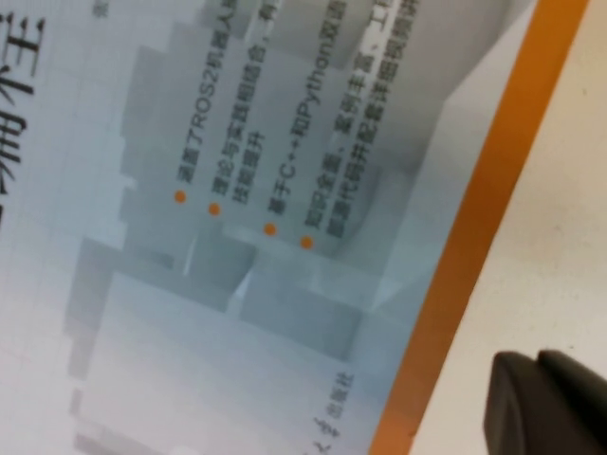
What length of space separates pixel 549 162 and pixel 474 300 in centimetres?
4.3

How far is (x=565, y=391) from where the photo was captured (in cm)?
9.7

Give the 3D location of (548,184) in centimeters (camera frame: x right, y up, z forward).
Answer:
(6.8, 1.5, 16.0)

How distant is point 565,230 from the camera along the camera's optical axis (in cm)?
16.0

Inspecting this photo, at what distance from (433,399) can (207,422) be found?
67mm

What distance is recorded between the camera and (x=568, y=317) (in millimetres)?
162

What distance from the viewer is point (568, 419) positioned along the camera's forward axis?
88 mm

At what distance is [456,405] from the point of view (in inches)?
6.75

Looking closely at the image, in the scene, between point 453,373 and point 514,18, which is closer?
point 514,18

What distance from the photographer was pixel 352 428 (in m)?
0.146

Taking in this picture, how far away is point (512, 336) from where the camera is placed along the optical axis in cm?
16.6

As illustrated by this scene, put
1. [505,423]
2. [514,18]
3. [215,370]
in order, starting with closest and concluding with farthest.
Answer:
[505,423]
[514,18]
[215,370]

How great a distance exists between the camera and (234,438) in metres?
0.153

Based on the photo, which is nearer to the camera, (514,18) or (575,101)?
(514,18)

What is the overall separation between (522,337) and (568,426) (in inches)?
3.24

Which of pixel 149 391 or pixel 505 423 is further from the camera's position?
pixel 149 391

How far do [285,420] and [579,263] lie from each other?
9.1 cm

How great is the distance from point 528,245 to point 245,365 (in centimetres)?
8.5

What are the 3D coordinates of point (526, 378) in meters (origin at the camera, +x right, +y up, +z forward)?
(0.039, -0.024, 0.101)

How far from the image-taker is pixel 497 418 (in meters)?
0.111

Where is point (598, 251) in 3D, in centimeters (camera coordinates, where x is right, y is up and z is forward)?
(8.1, -0.3, 15.9)

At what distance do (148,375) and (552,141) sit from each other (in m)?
0.127

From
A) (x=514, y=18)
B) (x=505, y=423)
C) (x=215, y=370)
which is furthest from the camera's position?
(x=215, y=370)
